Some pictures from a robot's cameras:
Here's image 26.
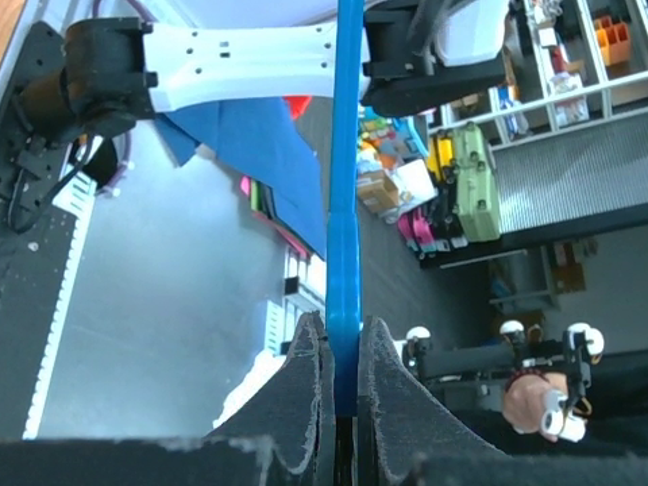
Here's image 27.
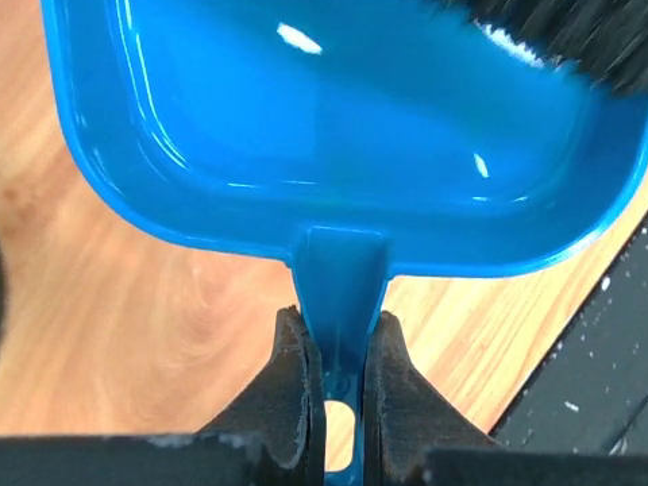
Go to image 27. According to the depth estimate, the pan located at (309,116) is 5.2 inches from the camera.
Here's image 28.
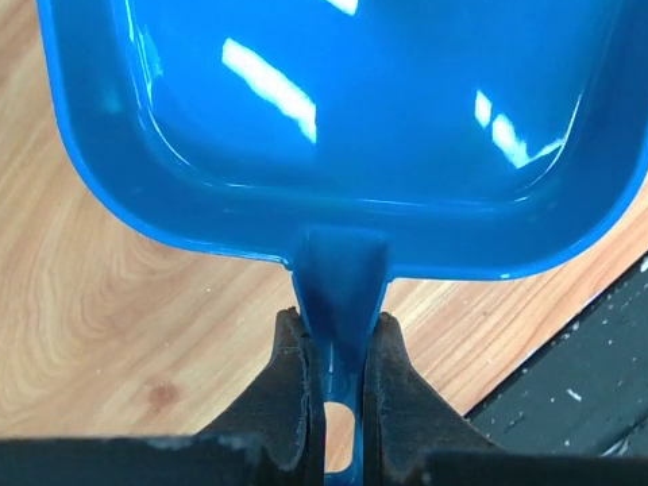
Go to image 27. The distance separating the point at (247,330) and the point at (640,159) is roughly 9.2 inches.
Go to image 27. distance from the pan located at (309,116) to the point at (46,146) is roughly 8.4 inches
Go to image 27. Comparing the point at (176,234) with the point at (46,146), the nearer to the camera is the point at (176,234).
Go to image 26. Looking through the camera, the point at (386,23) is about 20.9 inches away.
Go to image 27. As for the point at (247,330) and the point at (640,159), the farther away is the point at (247,330).
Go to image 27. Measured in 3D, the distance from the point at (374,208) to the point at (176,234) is 1.8 inches.
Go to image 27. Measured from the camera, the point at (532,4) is 4.3 inches away.
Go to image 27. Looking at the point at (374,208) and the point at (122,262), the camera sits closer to the point at (374,208).
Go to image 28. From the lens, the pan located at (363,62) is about 5.0 inches away.
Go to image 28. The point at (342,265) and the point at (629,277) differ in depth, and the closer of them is the point at (342,265).
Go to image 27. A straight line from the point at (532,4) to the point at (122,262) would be 9.7 inches long.
